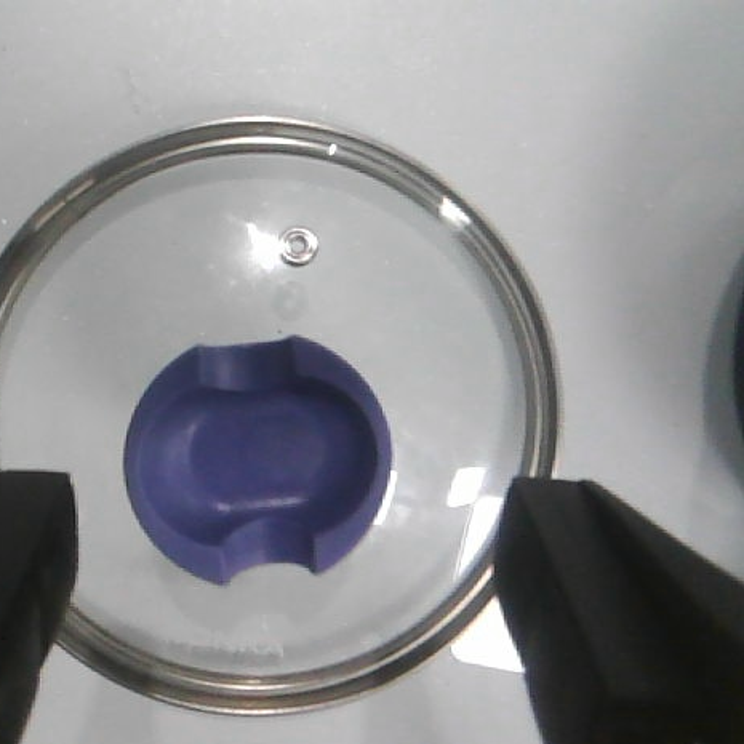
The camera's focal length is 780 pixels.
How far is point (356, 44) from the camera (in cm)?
22.3
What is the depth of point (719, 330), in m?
0.234
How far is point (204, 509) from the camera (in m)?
0.185
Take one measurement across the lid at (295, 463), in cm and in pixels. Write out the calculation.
True size ≈ 17.3 cm
Edges: (107, 161), (418, 661)
Size in the image = sqrt((418 - 107)^2 + (661 - 161)^2) = 589 px
